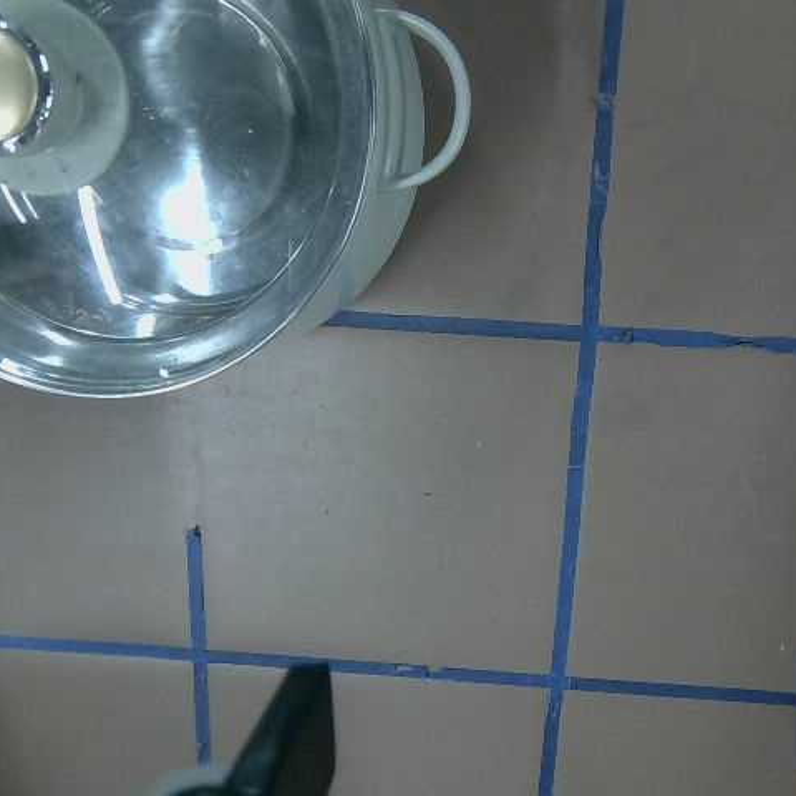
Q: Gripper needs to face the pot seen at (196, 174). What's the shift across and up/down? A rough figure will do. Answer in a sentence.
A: You point straight at the pot after moving 7 inches to the left and 6 inches up.
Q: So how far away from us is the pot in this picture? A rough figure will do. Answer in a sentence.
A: The camera is separated from the pot by 15 inches.
